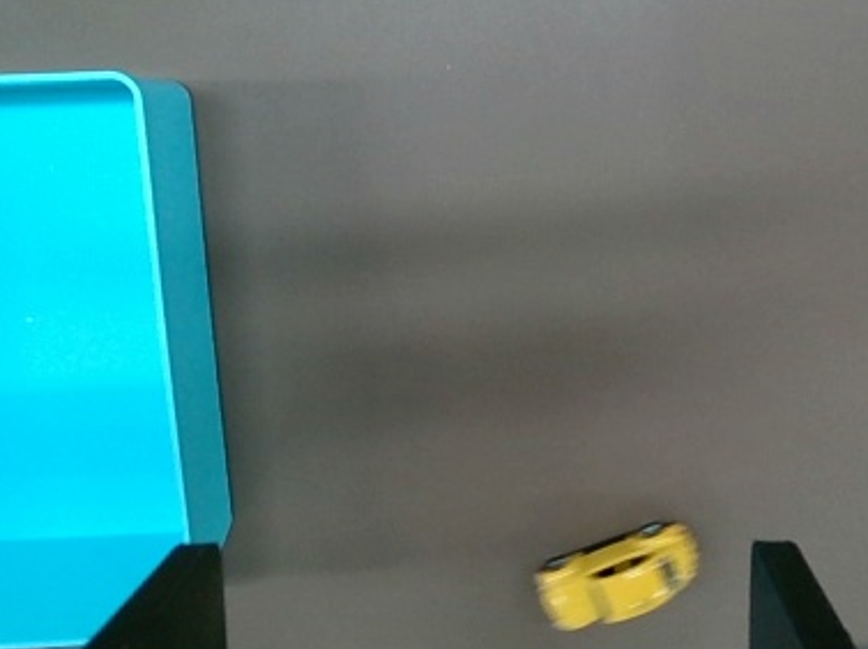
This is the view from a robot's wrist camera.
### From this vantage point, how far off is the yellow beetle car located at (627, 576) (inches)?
23.2 in

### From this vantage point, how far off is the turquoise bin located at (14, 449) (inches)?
22.6 in

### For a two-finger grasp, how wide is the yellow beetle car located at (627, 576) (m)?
0.053 m

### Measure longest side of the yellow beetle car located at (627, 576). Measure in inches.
4.3 in

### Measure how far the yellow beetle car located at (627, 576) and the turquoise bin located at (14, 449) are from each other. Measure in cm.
40.8 cm

